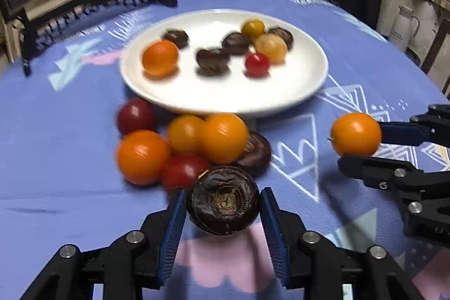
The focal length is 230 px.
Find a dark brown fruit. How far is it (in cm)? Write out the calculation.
Location: (224, 196)
Edge pixels: (223, 165), (223, 234)
Size in the image = 234 - 165 = 69 px
Actual size ≈ 3.8 cm
Depth = focal length · actual size / size in the image = 230 · 3.8 / 69 = 12.7 cm
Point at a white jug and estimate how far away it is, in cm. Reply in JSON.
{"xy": [402, 31], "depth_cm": 93.6}
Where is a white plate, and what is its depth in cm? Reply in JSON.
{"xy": [292, 81], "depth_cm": 25.9}
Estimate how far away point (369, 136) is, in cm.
13.2
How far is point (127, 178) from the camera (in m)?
0.16
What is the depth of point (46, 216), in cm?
15.2
